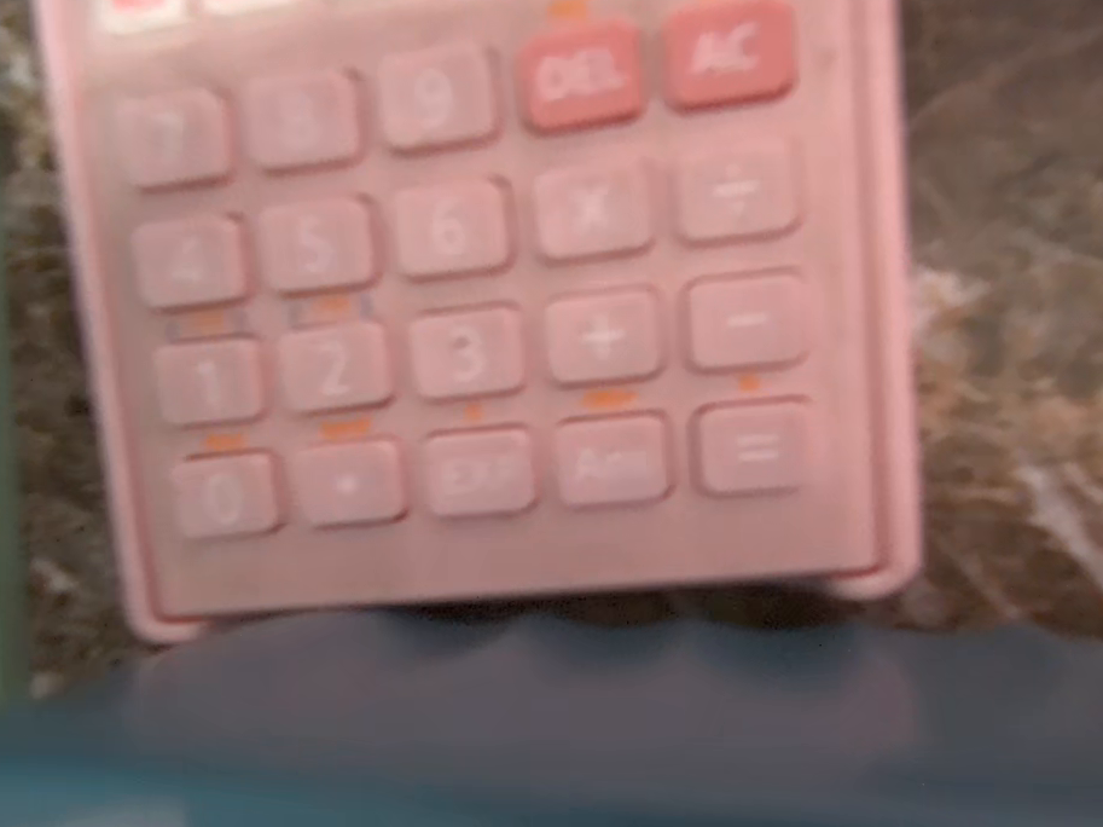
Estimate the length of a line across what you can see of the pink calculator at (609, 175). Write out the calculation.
Real size ≈ 7.9 cm
Edge pixels: (69, 205), (901, 160)
Apparent size = √((901 − 69)² + (205 − 160)²) = 833 px
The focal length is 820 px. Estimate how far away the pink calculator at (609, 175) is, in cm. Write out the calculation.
Distance from the camera = focal length × real size / apparent size = 820 × 7.9 / 833 = 7.8 cm
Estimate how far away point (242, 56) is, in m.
0.076
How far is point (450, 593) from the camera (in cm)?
8.0
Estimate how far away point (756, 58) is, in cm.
7.1
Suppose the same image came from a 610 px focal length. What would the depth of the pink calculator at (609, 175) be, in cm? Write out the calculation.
Distance from the camera = focal length × real size / apparent size = 610 × 7.9 / 833 = 5.8 cm
